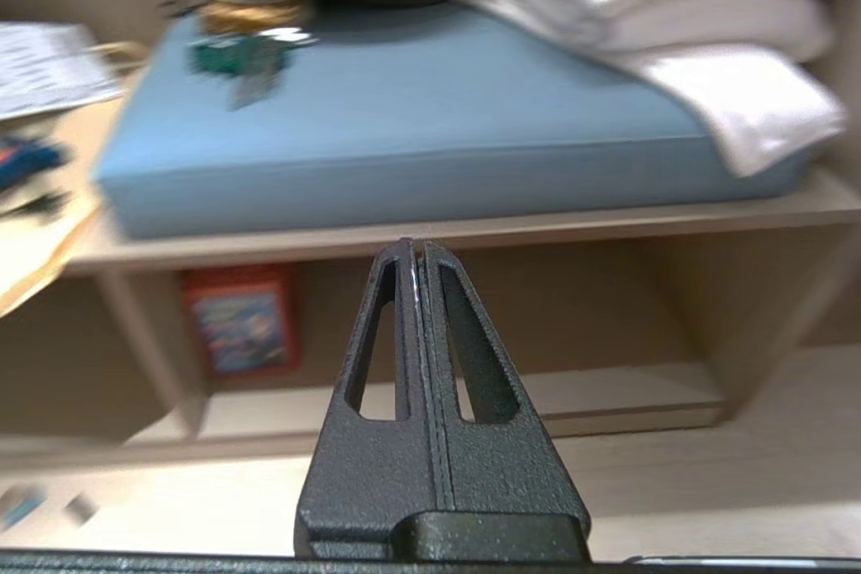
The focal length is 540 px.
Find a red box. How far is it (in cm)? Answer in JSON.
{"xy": [240, 296], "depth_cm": 73.4}
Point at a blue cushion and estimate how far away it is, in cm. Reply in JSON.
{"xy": [435, 118], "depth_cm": 52.1}
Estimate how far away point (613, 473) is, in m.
0.791
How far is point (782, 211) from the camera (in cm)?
54.8
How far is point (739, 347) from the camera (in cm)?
75.2
